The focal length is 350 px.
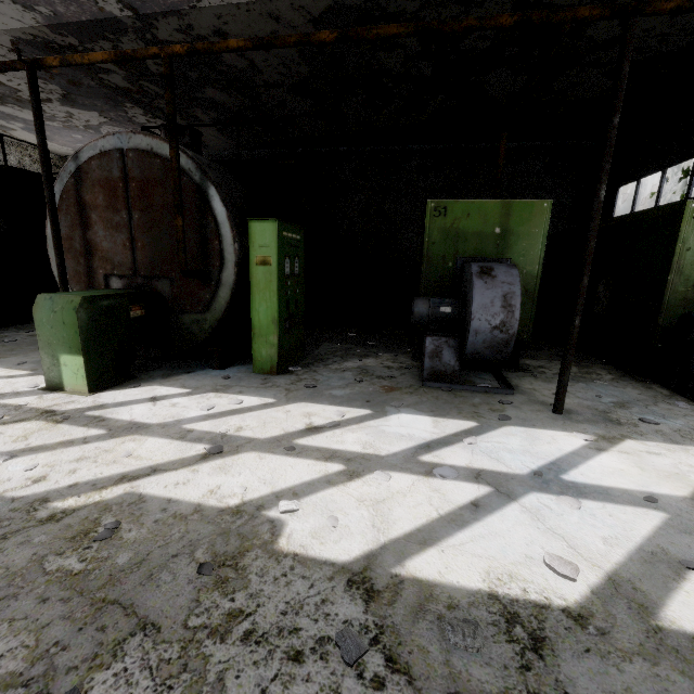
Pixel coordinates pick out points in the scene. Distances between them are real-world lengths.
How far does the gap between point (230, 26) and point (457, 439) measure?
9842 millimetres

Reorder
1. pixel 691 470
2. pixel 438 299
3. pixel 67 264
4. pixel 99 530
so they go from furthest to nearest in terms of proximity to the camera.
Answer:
pixel 67 264 → pixel 438 299 → pixel 691 470 → pixel 99 530

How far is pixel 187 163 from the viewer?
5273 mm

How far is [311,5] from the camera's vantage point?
704 centimetres

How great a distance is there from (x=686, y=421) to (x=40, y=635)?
660 centimetres

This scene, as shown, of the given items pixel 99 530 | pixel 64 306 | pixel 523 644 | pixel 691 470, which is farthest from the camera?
pixel 64 306

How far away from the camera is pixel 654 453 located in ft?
12.1

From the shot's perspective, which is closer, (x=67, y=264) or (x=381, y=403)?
(x=381, y=403)

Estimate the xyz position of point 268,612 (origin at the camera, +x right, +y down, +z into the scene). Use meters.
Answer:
(-0.42, 1.43, 1.88)

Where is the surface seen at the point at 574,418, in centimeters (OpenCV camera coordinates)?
(295, 92, 450)

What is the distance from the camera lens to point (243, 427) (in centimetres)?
393

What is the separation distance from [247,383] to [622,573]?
15.2 feet

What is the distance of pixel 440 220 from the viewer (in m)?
6.15

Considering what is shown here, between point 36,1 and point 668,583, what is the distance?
13.1 m

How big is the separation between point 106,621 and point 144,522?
734 millimetres

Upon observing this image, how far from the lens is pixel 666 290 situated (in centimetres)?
571

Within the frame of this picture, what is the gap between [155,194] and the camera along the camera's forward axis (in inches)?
214

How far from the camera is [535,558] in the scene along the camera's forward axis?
228 centimetres

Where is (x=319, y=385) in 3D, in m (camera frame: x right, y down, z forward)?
(-0.43, 0.60, 5.37)

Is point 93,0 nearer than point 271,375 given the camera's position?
No

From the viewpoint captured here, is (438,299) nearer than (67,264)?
Yes

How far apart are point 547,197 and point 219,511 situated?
1676 centimetres

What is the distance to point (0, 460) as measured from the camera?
10.2ft
